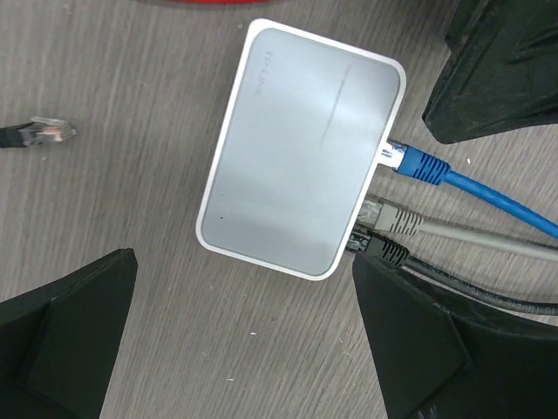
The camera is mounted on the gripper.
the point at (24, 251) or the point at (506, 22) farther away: The point at (24, 251)
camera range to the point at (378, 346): 12.2 centimetres
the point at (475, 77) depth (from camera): 11.5 centimetres
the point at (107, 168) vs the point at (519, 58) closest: The point at (519, 58)
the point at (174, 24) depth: 17.0 centimetres
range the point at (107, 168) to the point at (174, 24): 7.8 centimetres
